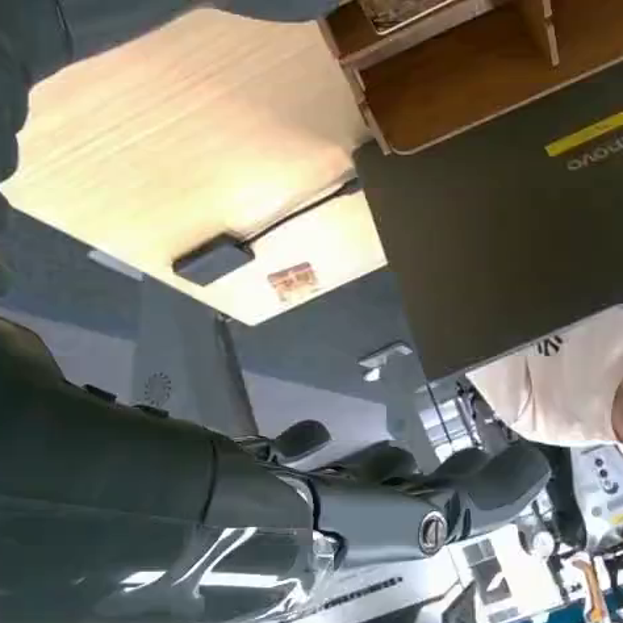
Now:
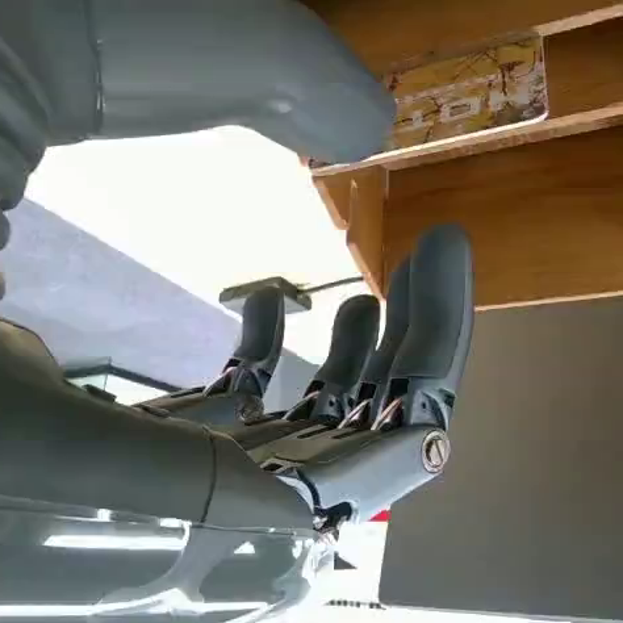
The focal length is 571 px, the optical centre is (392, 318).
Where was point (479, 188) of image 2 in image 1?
[425, 65]
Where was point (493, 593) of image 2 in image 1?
[502, 339]
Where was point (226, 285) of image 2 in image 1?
[176, 255]
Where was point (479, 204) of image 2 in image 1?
[429, 74]
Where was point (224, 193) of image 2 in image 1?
[183, 154]
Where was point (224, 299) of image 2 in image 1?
[178, 267]
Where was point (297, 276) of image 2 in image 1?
[240, 228]
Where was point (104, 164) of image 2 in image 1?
[81, 146]
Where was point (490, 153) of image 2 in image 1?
[423, 43]
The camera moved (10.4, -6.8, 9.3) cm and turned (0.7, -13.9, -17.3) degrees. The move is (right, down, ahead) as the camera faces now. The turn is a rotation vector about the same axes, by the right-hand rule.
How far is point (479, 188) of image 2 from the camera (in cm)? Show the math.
Same point in image 1: (425, 65)
Lens distortion: small
With the camera's turn undone = (425, 65) rotated by (-0.7, 13.9, 17.3) degrees = (645, 102)
Disparity in x = 645 − 479 = 166 px
Pixels from centre = 645 − 392 = 253 px
Depth = (focal length × move right − pixels from centre × move ahead) / disparity = (571 × 10.4 − 253 × 9.3) / 166 = (5938.4 − 2352.9) / 166 = 3585.5 / 166 = 21.6 cm
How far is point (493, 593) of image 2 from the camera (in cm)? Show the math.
Same point in image 1: (502, 339)
Lens distortion: small
With the camera's turn undone = (502, 339) rotated by (-0.7, 13.9, 17.3) degrees = (640, 404)
Disparity in y = 404 − 593 = -189 px
Pixels from centre = 404 − 318 = 86 px
Depth = (focal length × move down − pixels from centre × move ahead) / disparity = (571 × (-6.8) − 86 × 9.3) / (-189) = (-3882.8 − 799.8) / (-189) = -4682.6 / (-189) = 24.8 cm
